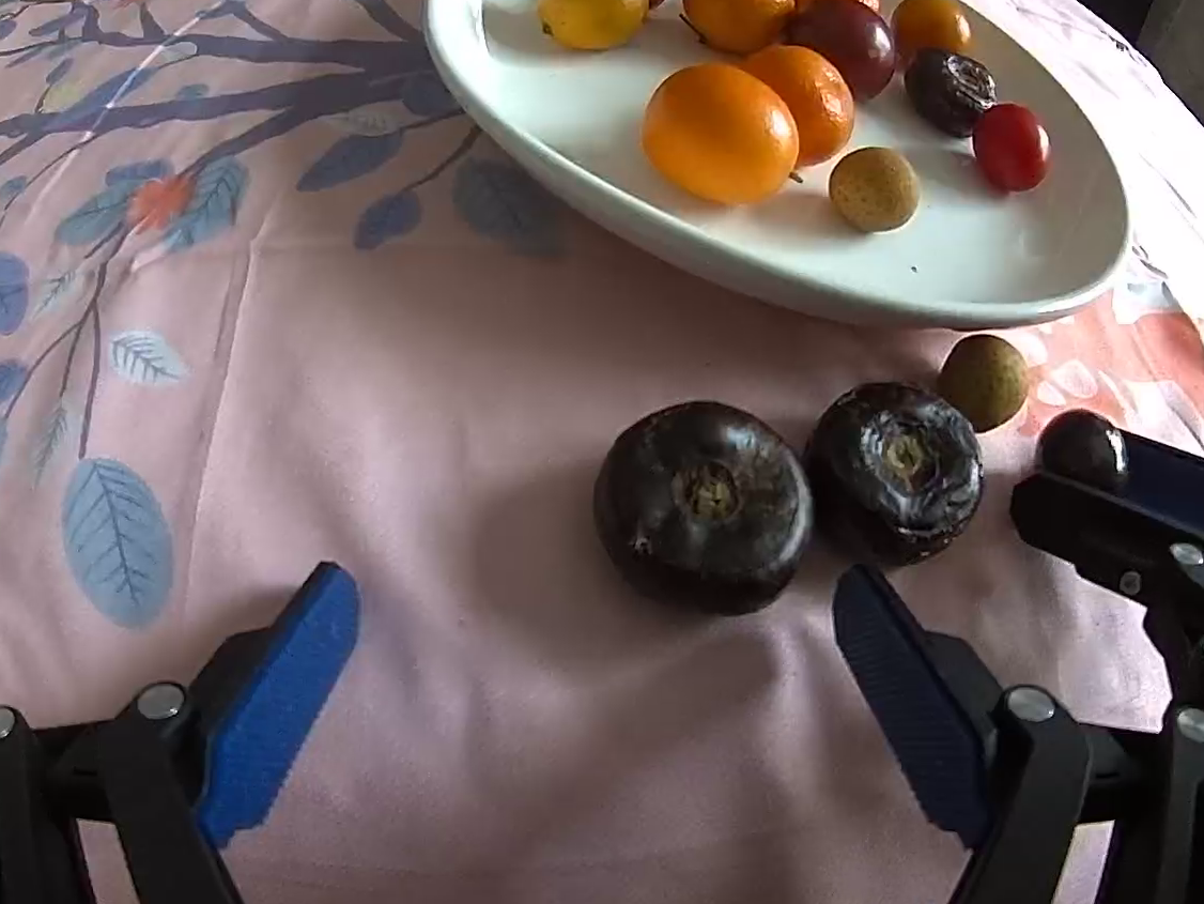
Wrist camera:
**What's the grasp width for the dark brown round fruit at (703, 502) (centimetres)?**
4.0 cm

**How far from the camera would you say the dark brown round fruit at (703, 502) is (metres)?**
0.114 m

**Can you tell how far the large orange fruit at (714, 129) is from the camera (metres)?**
0.150 m

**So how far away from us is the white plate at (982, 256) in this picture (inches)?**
7.0 in

